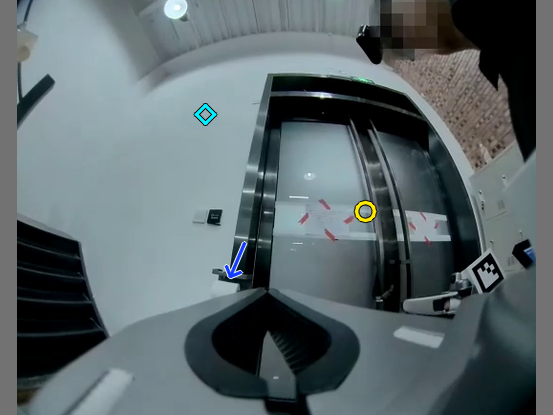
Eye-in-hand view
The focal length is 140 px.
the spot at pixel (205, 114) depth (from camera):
1237 mm
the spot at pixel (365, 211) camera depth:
950 mm
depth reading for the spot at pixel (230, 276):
536 mm
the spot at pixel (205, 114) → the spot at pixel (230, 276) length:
1521 mm
